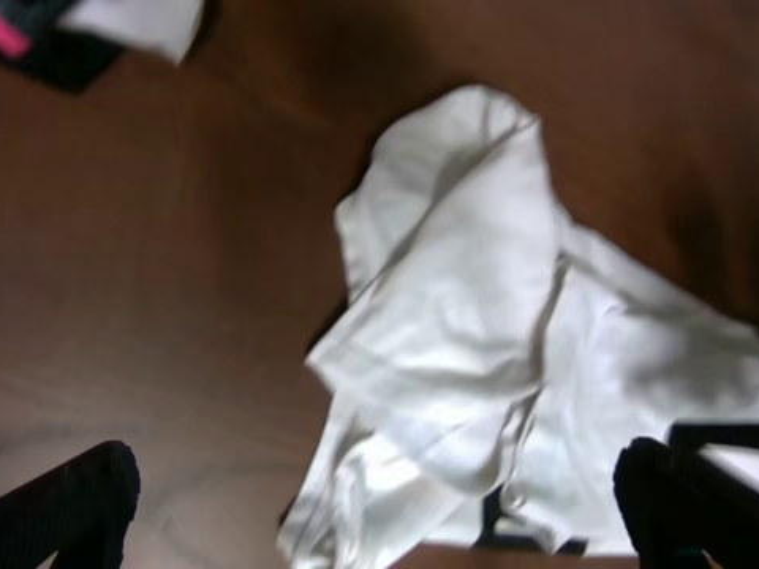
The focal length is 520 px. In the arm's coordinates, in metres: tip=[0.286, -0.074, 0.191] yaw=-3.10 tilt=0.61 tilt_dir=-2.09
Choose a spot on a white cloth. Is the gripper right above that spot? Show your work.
White cloth: at (513, 354)
Where the gripper would land: (250, 363)
Gap right in the picture: about 0.156 m
Gap up in the picture: about 0.003 m
Picture right, in the arm's axes = (cos(yaw), sin(yaw)) = (cos(-3.10), sin(-3.10)) = (-0.999, -0.042)
Picture up, in the arm's axes = (-sin(yaw), cos(yaw)) = (0.042, -0.999)
Move = gap right * picture right + gap up * picture up = 0.156 * (-0.999, -0.042) + 0.003 * (0.042, -0.999) = (-0.156, -0.010) m
Goal = tip + move = (0.286, -0.074) + (-0.156, -0.010) = (0.130, -0.084) m
Length of the move = sqrt((-0.156)^2 + (-0.010)^2) = 0.156 m
Lined up (within 0.02 m)? 0.156 >= 0.02, so no
